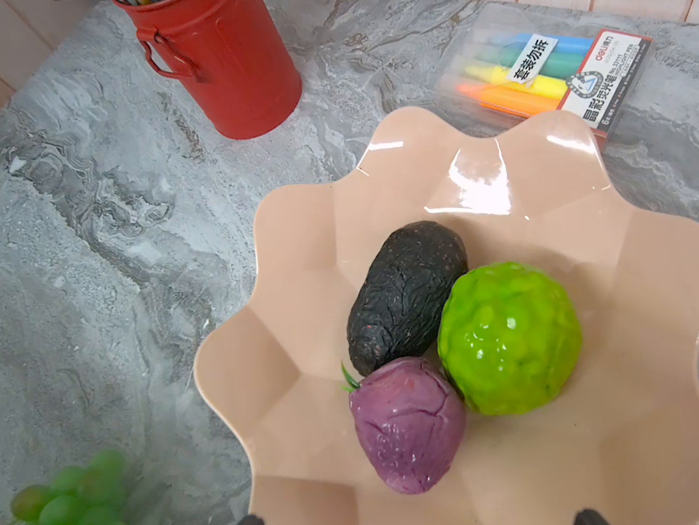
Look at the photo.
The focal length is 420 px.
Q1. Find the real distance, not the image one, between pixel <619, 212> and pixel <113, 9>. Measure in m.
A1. 0.642

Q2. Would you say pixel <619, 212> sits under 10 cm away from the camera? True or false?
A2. False.

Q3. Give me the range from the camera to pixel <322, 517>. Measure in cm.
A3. 19.3

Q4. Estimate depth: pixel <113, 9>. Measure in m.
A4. 0.599

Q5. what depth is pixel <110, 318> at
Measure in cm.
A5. 35.8

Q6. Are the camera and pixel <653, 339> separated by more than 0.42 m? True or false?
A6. False.

